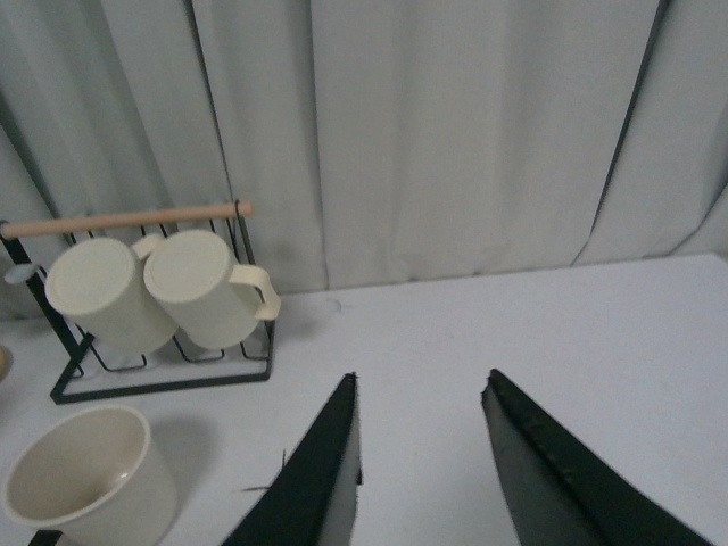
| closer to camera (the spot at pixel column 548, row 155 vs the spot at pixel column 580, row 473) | the spot at pixel column 580, row 473 |
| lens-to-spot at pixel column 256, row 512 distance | 6.2 centimeters |
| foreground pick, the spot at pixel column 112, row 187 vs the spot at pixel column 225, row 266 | the spot at pixel column 225, row 266 |
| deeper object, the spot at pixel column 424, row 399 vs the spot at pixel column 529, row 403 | the spot at pixel column 424, row 399 |
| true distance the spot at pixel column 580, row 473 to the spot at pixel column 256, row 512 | 4.8 centimeters |
